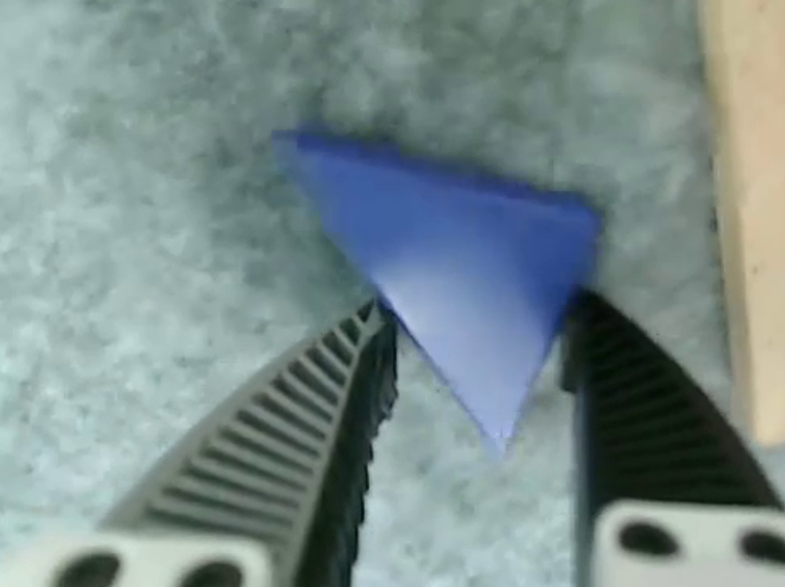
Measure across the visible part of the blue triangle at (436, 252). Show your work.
Actual size ≈ 2.6 cm
Endpoints: (381, 296), (525, 183)
Size in the image = √((525 − 381)² + (296 − 183)²) = 183 px
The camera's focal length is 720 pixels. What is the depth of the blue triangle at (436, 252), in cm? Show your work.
Depth = focal length × actual size ÷ size in the image = 720 × 2.6 ÷ 183 = 10.2 cm
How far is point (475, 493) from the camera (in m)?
0.13
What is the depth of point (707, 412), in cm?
9.1
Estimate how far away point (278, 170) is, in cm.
9.8
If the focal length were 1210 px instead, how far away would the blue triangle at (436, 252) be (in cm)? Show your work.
Depth = focal length × actual size ÷ size in the image = 1210 × 2.6 ÷ 183 = 17.2 cm
